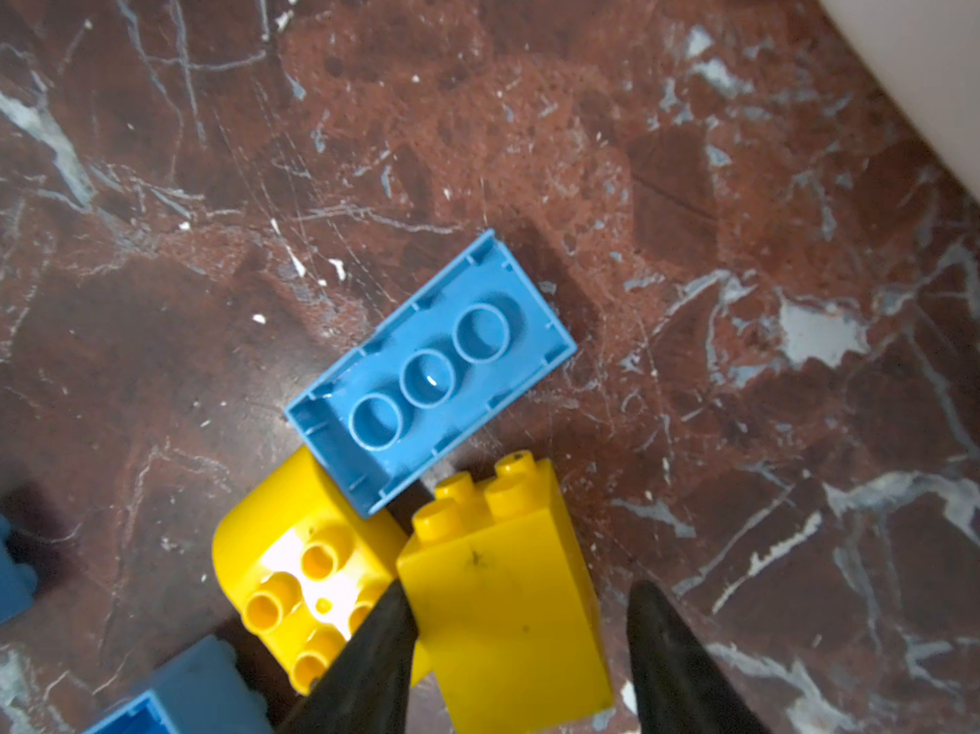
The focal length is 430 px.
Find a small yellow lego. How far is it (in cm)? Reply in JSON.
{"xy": [303, 561], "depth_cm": 9.9}
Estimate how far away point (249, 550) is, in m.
0.103
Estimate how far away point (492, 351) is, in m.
0.101
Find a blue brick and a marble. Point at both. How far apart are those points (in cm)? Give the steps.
Blue brick: pixel (475, 339), depth ≈ 10.1 cm
Marble: pixel (838, 422), depth ≈ 10.6 cm
Difference in the image plane ≈ 9.0 cm
Depth difference = 10.6 - 10.1 = 0.5 cm
Distance = √(difference in the image plane² + depth difference²) = √(9.0² + 0.5²) = 9.0 cm
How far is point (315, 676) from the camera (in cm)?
10.0
